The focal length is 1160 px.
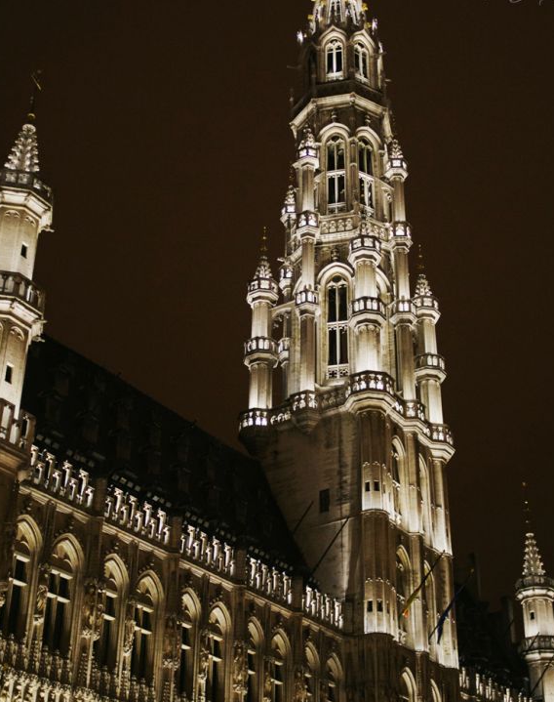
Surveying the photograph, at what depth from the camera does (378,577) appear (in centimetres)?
5589

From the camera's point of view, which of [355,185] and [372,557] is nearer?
[372,557]

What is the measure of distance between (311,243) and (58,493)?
100 feet

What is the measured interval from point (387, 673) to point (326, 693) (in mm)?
3187

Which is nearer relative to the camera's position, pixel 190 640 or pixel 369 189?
pixel 190 640

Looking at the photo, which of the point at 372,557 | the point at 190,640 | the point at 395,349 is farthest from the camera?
the point at 395,349

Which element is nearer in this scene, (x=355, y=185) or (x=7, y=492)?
(x=7, y=492)

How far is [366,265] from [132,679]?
29.8 m

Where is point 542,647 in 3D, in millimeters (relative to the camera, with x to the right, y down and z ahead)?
(16939, 18890, 74350)

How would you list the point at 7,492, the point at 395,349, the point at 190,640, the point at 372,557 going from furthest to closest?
the point at 395,349, the point at 372,557, the point at 190,640, the point at 7,492

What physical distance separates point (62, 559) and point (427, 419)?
29.8 metres

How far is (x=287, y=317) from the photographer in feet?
225

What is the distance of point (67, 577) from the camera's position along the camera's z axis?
41757mm

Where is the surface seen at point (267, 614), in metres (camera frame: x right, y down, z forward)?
(-0.40, 11.41, 50.66)

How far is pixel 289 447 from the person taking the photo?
62647mm

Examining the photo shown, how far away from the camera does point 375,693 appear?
53.4 metres

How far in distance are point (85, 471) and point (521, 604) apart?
42948 mm

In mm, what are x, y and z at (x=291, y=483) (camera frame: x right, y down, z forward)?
(751, 7018, 61737)

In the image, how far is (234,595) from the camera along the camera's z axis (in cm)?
4893

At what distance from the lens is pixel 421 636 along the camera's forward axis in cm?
5801

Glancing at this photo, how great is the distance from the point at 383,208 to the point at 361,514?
22621mm

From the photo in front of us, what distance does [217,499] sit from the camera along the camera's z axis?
183ft

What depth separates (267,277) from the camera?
7057cm
